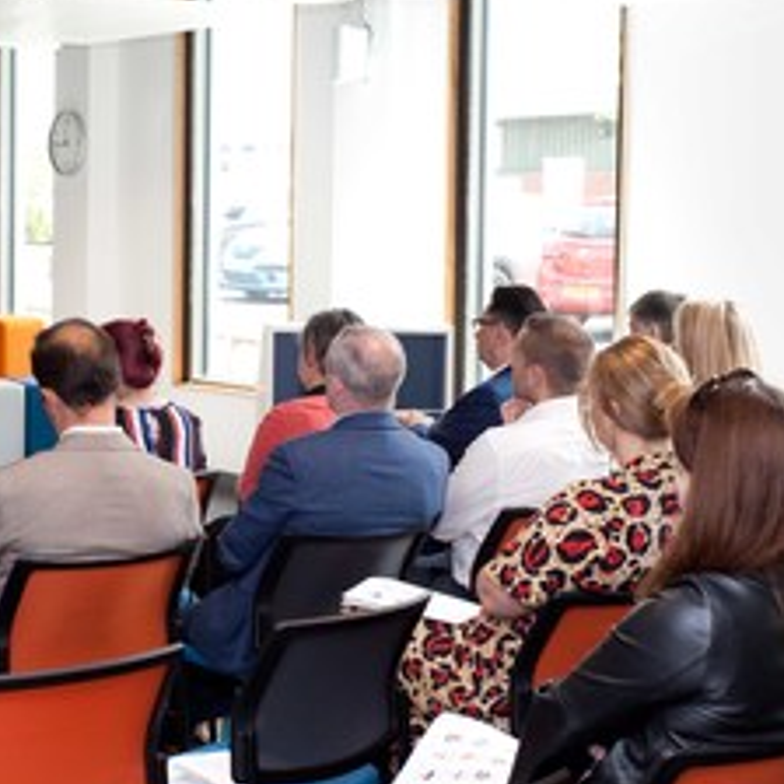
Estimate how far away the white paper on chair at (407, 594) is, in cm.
350.8
